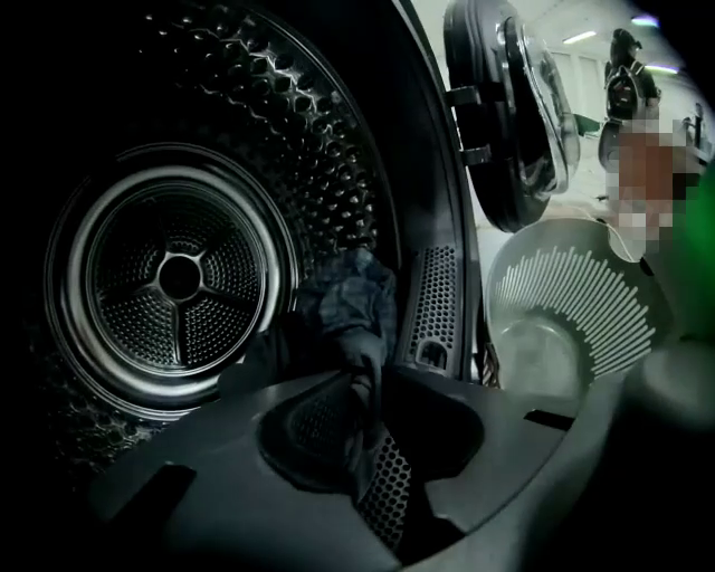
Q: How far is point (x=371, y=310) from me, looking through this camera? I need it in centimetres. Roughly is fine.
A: About 24 centimetres.
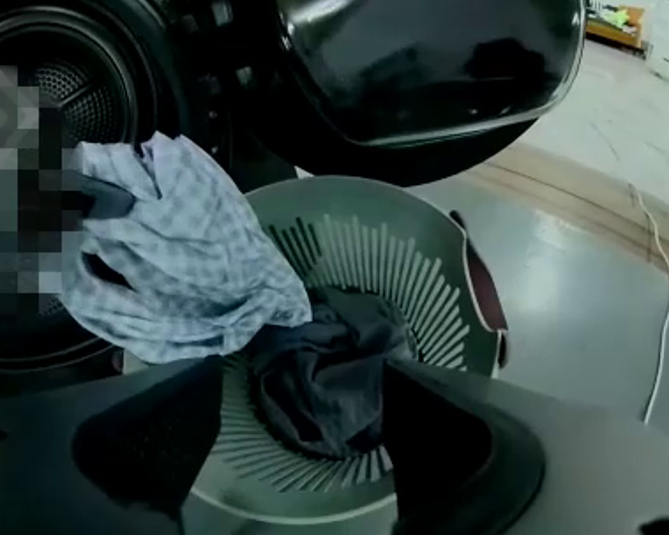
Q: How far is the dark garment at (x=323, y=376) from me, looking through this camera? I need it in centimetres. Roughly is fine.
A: About 35 centimetres.
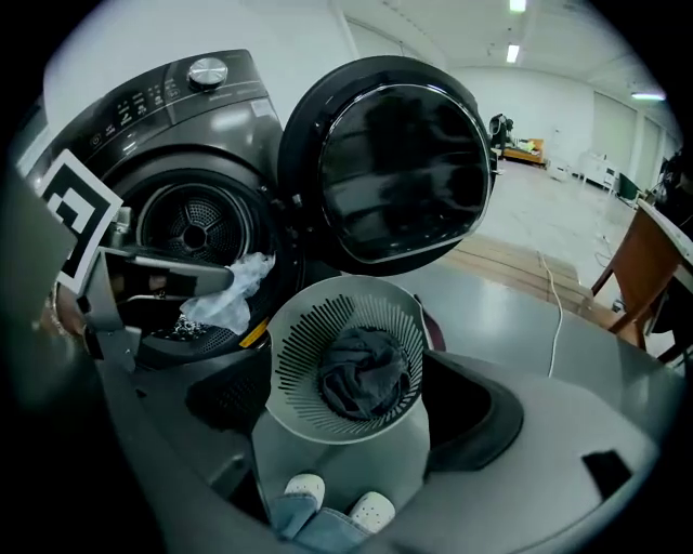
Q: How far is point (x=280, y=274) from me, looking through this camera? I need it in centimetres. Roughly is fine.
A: About 38 centimetres.
